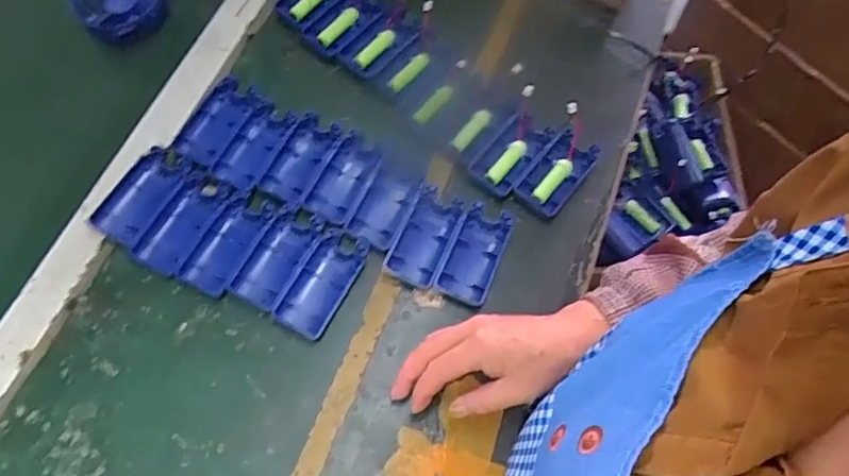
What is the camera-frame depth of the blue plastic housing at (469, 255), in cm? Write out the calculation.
Edges: (503, 212), (465, 304)
Physical size parallel to the image plane ≈ 8.9 cm
Size in the image = √((503 − 465)² + (304 − 212)²) = 100 px
Focal length ≈ 610 px
Distance from the camera = focal length × physical size ÷ size in the image = 610 × 8.9 ÷ 100 = 54.3 cm
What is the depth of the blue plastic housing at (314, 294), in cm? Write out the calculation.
Edges: (359, 238), (299, 334)
Physical size parallel to the image plane ≈ 9.7 cm
Size in the image = √((359 − 299)² + (334 − 238)²) = 113 px
Distance from the camera = focal length × physical size ÷ size in the image = 610 × 9.7 ÷ 113 = 52.4 cm
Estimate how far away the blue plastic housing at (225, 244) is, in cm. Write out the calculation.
Edges: (264, 206), (205, 293)
Physical size parallel to the image plane ≈ 9.2 cm
Size in the image = √((264 − 205)² + (293 − 206)²) = 105 px
Distance from the camera = focal length × physical size ÷ size in the image = 610 × 9.2 ÷ 105 = 53.4 cm
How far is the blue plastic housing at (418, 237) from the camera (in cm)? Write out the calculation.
Edges: (436, 188), (392, 276)
Physical size parallel to the image plane ≈ 8.8 cm
Size in the image = √((436 − 392)² + (276 − 188)²) = 98 px
Distance from the camera = focal length × physical size ÷ size in the image = 610 × 8.8 ÷ 98 = 54.8 cm
